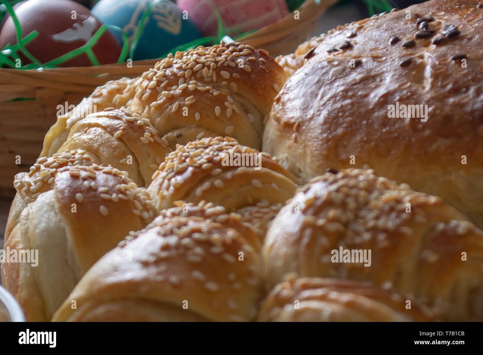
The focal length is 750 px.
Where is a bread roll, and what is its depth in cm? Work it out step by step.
Position in the image: (171, 276)
Opposite edges: (57, 311), (260, 262)
Span in pixels = √((260 - 57)² + (311 - 262)²) = 209 px
Actual span ≈ 6.5 cm
Distance from the camera = focal length × actual span / span in pixels = 750 × 6.5 / 209 = 23.3 cm
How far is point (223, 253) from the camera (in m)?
0.239
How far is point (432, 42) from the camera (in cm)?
30.8
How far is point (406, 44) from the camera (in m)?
0.308
